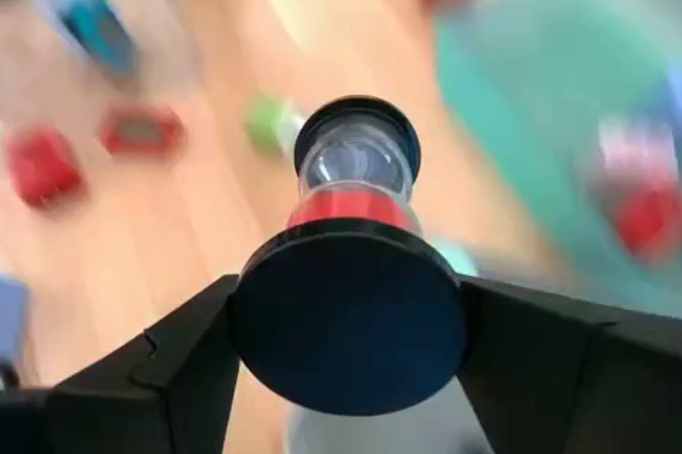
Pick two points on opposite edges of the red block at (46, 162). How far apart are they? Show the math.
Actual size ≈ 5.0 cm
Edge pixels: (12, 177), (71, 153)
Apparent size = √((71 − 12)² + (177 − 153)²) = 64 px
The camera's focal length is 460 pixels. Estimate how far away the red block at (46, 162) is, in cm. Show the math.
Distance = focal length × actual size ÷ apparent size = 460 × 5.0 ÷ 64 = 35.9 cm
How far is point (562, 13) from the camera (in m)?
0.378
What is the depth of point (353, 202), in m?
0.099
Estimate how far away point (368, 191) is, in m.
0.106
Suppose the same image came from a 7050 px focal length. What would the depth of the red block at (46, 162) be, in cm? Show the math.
Distance = focal length × actual size ÷ apparent size = 7050 × 5.0 ÷ 64 = 550.8 cm
